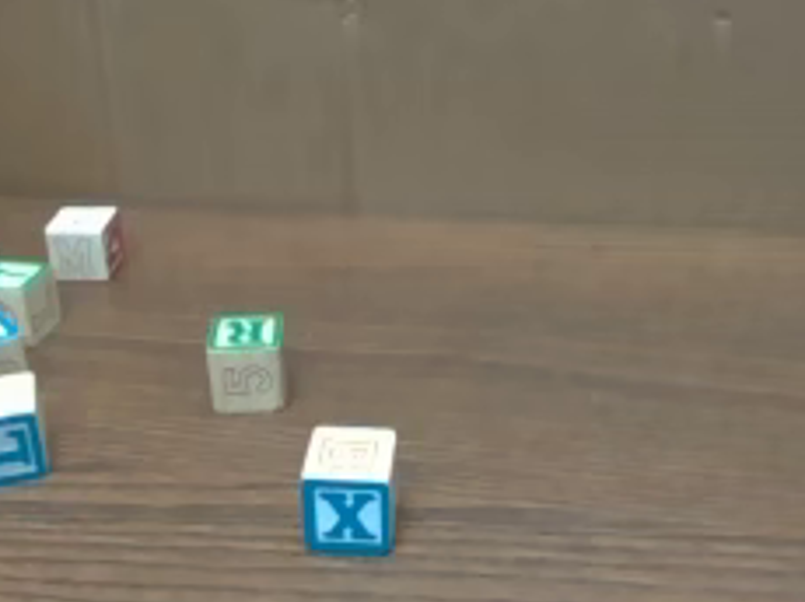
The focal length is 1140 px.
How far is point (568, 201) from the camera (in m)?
0.624
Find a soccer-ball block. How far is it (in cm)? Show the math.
Pixel: (246, 334)
Edge pixels: (246, 316), (246, 411)
Span in the image = 411 - 316 = 95 px
True span ≈ 3.9 cm
Distance = focal length · true span / span in the image = 1140 · 3.9 / 95 = 46.8 cm
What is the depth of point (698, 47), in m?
0.572
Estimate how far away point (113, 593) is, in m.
0.376
